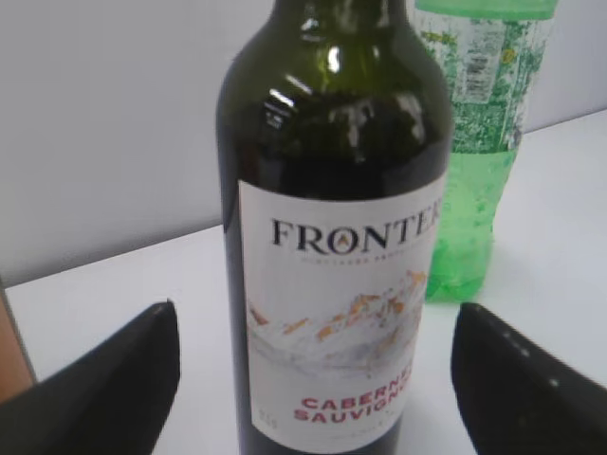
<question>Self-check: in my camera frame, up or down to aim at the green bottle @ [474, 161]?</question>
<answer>Up.</answer>
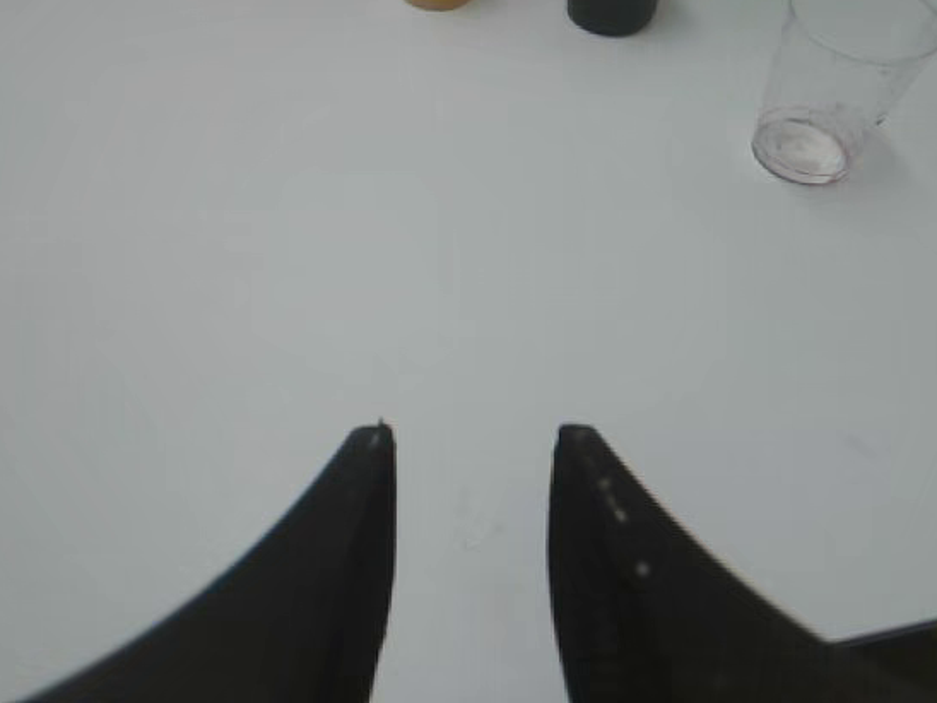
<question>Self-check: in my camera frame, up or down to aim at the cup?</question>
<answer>Up.</answer>
